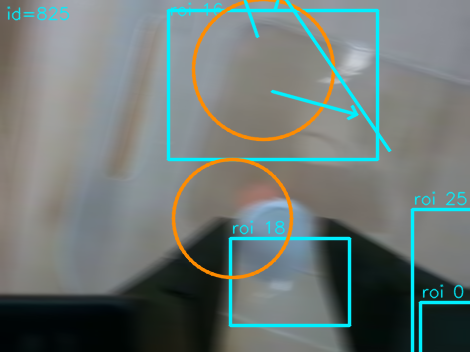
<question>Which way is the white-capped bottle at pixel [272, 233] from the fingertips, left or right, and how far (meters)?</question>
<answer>Left: 0.004 metres.</answer>
